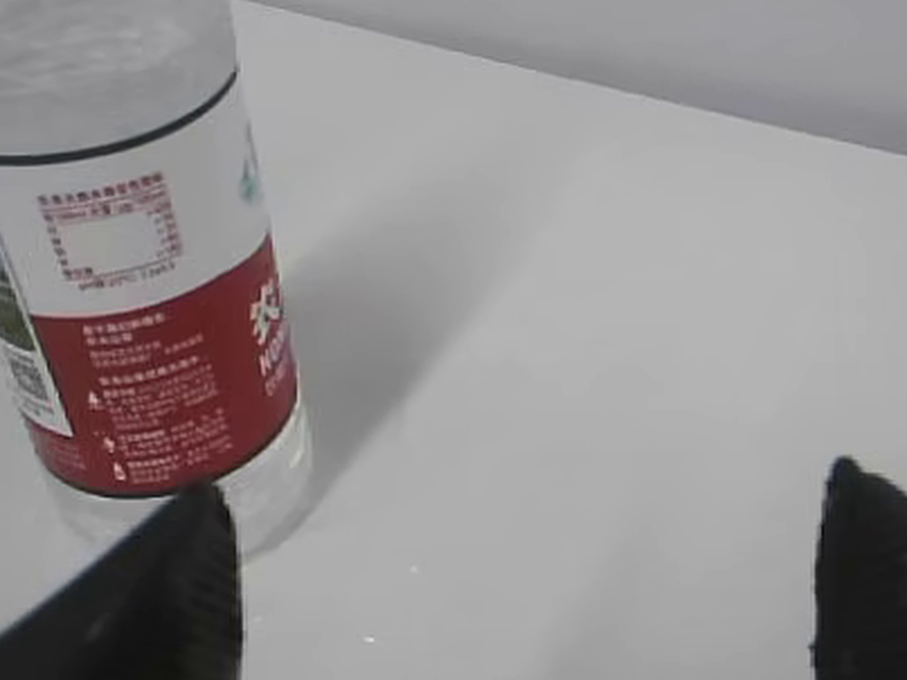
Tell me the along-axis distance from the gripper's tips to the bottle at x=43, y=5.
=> 94 millimeters
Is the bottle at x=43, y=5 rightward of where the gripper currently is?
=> no
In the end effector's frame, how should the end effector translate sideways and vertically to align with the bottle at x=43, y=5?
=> left by 79 millimeters, then up by 44 millimeters
